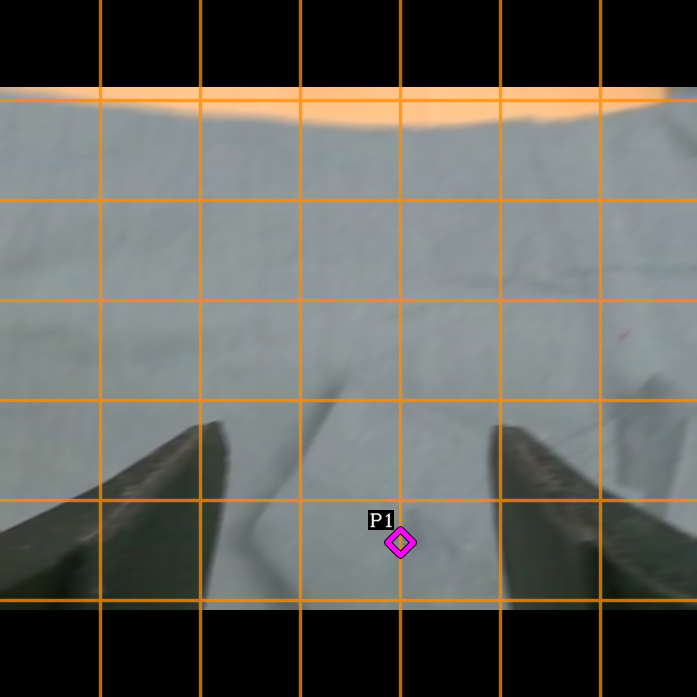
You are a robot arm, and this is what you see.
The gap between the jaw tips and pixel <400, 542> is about 5.2 inches.
